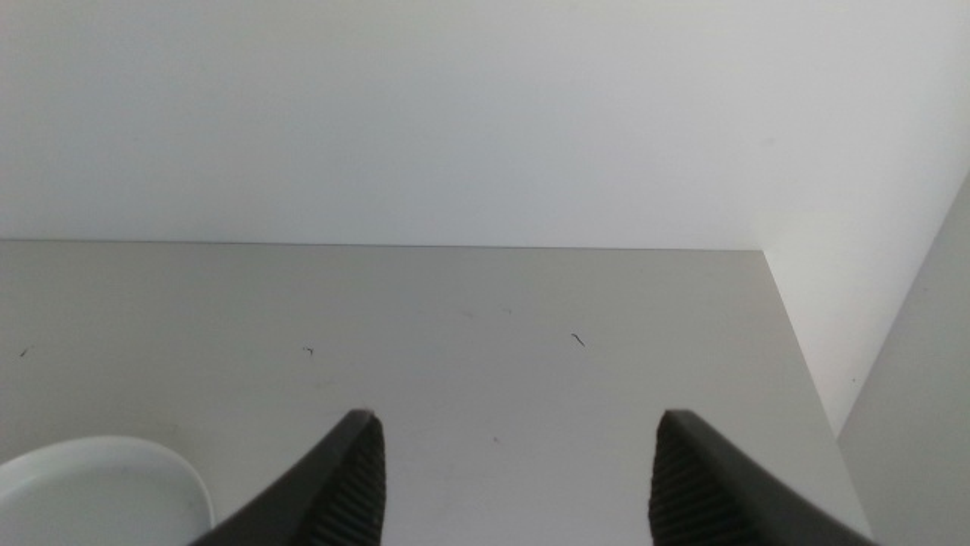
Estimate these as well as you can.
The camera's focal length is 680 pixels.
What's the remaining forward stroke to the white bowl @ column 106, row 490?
27.3 centimeters

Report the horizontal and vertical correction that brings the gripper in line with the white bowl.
Left: 25.5 centimeters, down: 21.7 centimeters

